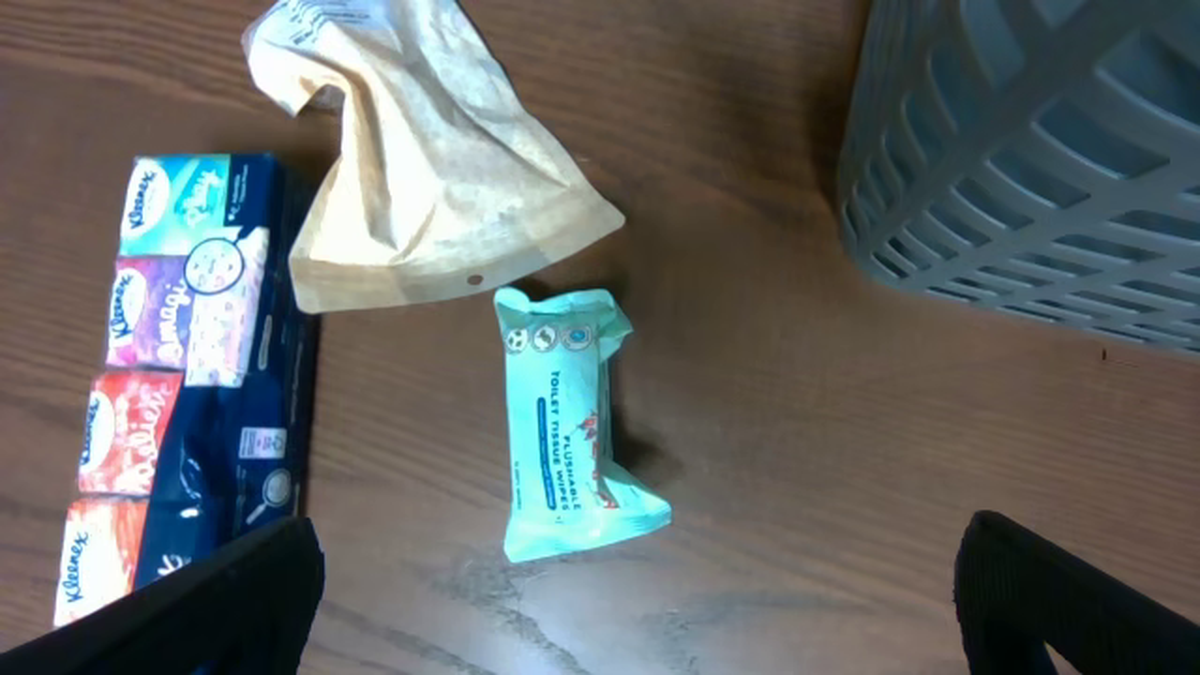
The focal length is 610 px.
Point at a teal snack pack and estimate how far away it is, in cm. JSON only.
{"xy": [585, 507], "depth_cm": 26.0}
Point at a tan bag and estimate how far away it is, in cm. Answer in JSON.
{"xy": [456, 205], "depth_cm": 29.9}
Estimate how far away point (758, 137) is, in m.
0.330
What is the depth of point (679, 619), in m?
0.295
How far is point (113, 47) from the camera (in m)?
0.362
